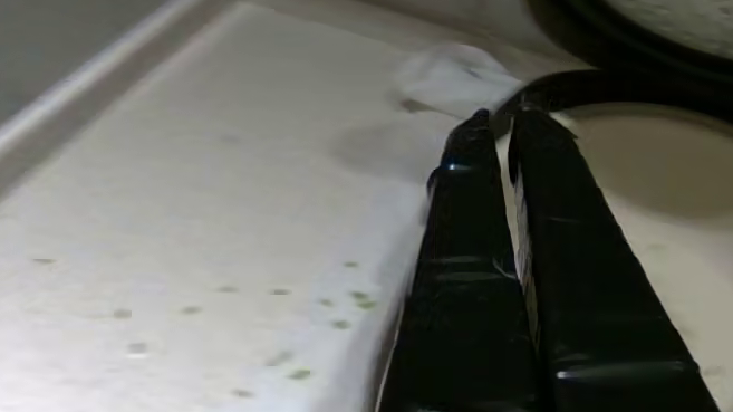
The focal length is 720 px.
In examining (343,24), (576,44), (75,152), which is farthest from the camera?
(343,24)

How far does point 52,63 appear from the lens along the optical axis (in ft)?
2.155

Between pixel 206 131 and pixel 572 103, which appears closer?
pixel 572 103

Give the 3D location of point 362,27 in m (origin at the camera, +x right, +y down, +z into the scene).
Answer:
(-0.003, -0.199, 0.805)

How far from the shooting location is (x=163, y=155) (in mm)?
678

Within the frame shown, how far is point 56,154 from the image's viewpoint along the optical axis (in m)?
0.675

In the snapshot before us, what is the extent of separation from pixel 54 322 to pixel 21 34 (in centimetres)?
23.8

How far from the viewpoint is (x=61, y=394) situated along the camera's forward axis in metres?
0.519

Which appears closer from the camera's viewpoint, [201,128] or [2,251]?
[2,251]

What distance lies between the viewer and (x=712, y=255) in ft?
1.599

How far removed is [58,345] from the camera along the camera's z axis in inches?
21.43

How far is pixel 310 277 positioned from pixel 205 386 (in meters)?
0.113

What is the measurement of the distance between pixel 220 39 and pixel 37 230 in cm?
28.9

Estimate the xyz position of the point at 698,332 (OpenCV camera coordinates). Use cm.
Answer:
(22.9, 8.8, 47.3)

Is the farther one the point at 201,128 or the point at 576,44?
the point at 201,128

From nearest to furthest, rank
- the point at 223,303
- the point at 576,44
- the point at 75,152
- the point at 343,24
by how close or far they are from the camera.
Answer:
1. the point at 576,44
2. the point at 223,303
3. the point at 75,152
4. the point at 343,24

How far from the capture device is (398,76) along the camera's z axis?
2.261ft

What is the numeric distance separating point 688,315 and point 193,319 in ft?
1.177

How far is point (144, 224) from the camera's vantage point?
62.2 cm

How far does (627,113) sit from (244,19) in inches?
19.67

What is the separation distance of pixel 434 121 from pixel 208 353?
0.990 ft

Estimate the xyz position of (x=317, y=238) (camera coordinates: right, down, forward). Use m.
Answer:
(-0.038, 0.027, 0.611)

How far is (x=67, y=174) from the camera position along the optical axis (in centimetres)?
65.8
